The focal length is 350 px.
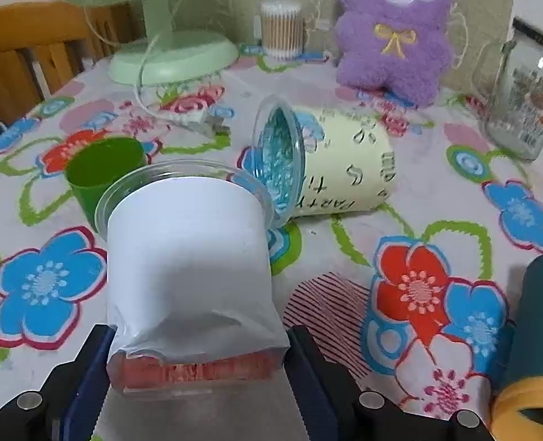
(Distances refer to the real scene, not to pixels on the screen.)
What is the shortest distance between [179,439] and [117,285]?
0.269 ft

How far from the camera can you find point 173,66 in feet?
1.212

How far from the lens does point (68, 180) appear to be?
180 mm

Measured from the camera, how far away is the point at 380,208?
0.779 feet

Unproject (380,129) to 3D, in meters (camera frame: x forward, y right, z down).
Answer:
(0.198, 0.067, -0.055)

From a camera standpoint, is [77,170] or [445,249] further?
[445,249]

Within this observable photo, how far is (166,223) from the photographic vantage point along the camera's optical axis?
10.8 cm

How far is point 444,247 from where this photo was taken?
21.7 centimetres

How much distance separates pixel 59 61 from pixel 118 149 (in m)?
0.516

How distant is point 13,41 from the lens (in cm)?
50.3

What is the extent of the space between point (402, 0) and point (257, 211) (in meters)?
0.318

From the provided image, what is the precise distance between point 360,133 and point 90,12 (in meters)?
0.506

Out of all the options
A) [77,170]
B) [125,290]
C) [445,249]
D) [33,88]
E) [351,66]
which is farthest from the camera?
[33,88]

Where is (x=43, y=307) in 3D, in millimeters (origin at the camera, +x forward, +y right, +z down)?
(167, -133, 51)

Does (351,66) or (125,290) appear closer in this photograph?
(125,290)

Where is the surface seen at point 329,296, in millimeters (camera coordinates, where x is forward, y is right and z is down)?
(187, 33, 41)

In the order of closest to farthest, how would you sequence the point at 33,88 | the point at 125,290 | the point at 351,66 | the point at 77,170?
the point at 125,290 → the point at 77,170 → the point at 351,66 → the point at 33,88

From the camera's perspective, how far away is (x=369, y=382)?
154 mm

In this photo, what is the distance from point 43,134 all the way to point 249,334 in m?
0.331

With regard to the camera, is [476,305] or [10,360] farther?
[476,305]

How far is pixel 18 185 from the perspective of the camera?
0.242 metres

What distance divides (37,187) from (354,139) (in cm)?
24.6

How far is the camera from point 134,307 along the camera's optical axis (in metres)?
0.095
